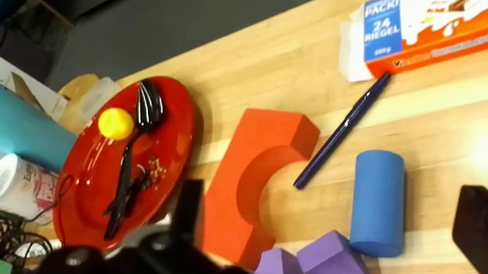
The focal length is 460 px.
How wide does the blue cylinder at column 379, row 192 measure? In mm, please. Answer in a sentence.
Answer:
Width-wise, the blue cylinder at column 379, row 192 comes in at 37 mm.
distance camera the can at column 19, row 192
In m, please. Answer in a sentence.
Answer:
The can at column 19, row 192 has a depth from the camera of 0.634 m.
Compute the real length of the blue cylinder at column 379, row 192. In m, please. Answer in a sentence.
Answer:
The span of the blue cylinder at column 379, row 192 along its longest direction is 0.082 m.
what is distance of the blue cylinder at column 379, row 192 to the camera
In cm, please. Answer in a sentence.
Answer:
Looking through the camera, the blue cylinder at column 379, row 192 is about 34.7 cm away.
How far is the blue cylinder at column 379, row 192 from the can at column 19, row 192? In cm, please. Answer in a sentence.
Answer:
A string stretched from the blue cylinder at column 379, row 192 to the can at column 19, row 192 would measure 50.4 cm.
